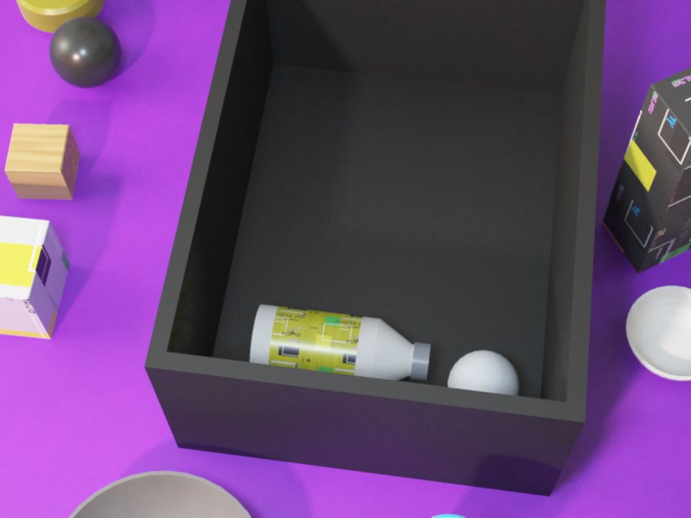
Work out how far the ball near (85,52) is from the camera's viewpoint.
42.6 in
For this image, determine the depth of the spot at pixel (630,151).
37.5 in
What's the distance from my viewpoint to the cube near (42,161)?
40.9 in
Which is nearer in depth, the spot at pixel (354,445) or the spot at pixel (619,147)?
the spot at pixel (354,445)
Please estimate how far the ball near (85,52) lies from the spot at pixel (630,151).
19.3 in
How far do you reckon the cube near (42,161) is from the spot at pixel (354,445)?
14.9 in
Based on this photo, what's the distance between the spot at pixel (269,48) and the bottle near (335,344)?
12.5 in
